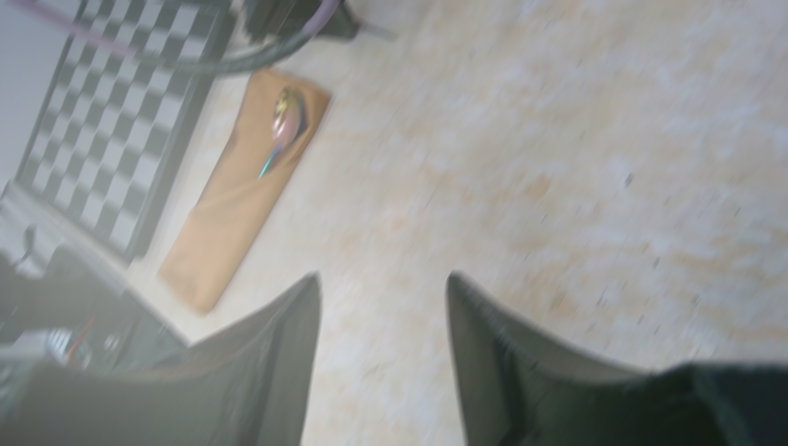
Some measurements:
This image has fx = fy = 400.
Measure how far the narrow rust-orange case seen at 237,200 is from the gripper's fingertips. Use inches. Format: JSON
{"answer_in": 11.2}
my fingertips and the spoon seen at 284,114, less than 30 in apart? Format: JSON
{"answer": true}
